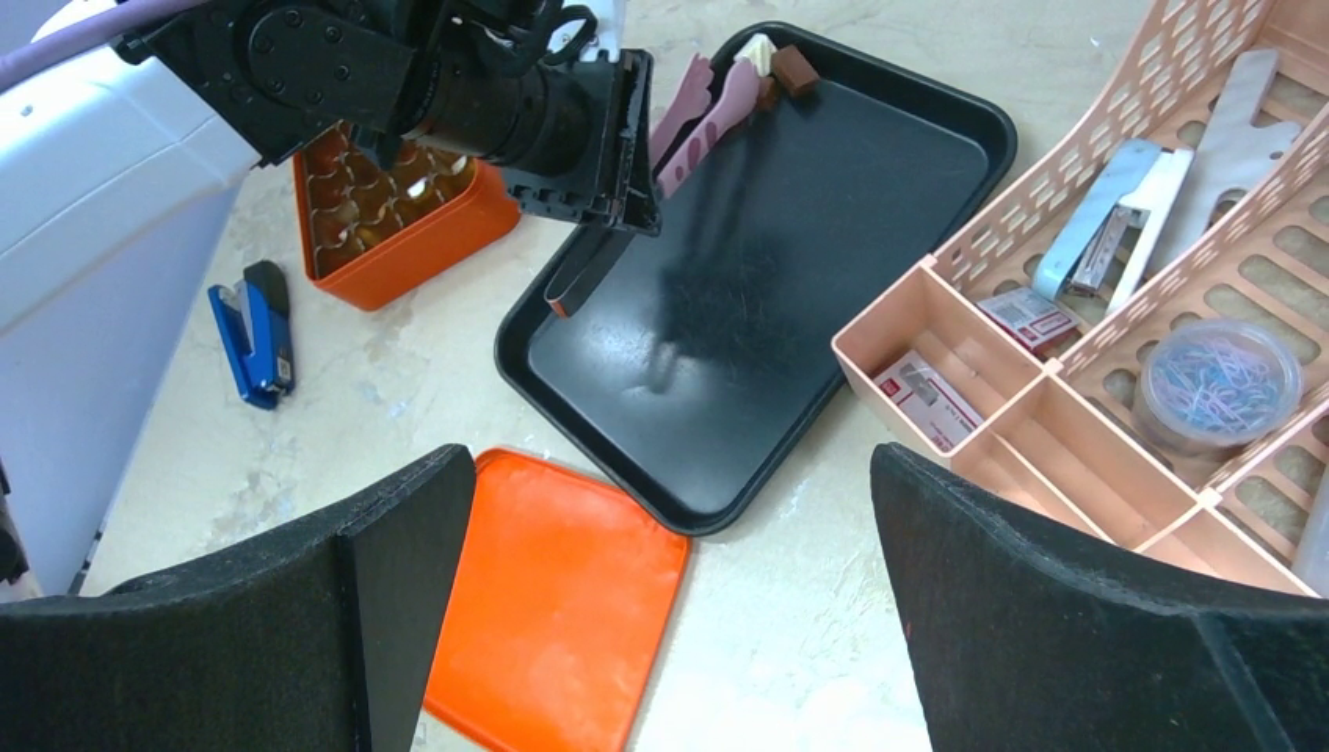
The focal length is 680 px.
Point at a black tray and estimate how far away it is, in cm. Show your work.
Position in the image: (685, 375)
Edges: (591, 455), (897, 68)
Apparent span = √((897 − 591)² + (455 − 68)²) = 493 px
Actual span ≈ 34.0 cm
Depth = focal length × actual span ÷ apparent span = 680 × 34.0 ÷ 493 = 46.9 cm
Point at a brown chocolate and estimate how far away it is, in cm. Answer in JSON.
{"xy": [790, 66], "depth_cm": 50.1}
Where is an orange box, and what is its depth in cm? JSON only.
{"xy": [417, 249], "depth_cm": 56.3}
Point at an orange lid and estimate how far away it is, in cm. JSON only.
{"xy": [569, 571], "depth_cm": 46.5}
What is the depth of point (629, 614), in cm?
44.0
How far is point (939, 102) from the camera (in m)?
0.453
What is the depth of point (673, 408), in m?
0.476
